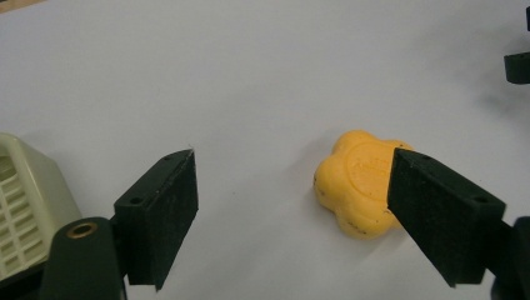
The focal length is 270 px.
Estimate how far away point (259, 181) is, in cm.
18.5
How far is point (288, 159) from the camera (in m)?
0.195
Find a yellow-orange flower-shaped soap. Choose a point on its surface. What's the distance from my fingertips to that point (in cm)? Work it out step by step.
Where the fingertips would meet: pixel (288, 168), depth ≈ 11.4 cm
Yellow-orange flower-shaped soap: pixel (359, 184), depth ≈ 14.7 cm
Ahead = object depth − fingertip depth = 14.7 − 11.4 = 3.3 cm
Right of the fingertips ≈ 4.2 cm
Down from the fingertips ≈ 1.1 cm
Distance = √(ahead² + right² + down²) = √(3.3² + 4.2² + 1.1²) = 5.5 cm
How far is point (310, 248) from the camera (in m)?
0.162
